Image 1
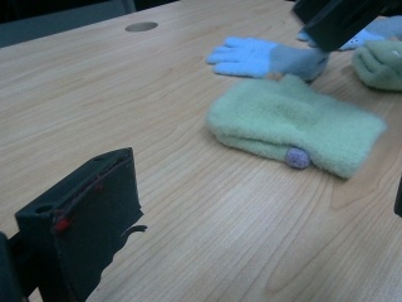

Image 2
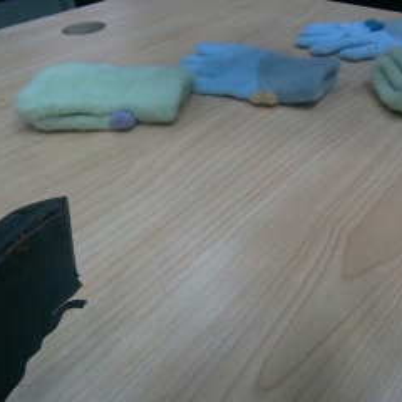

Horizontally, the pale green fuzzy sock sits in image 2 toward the left.
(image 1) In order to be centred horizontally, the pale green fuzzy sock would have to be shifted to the left.
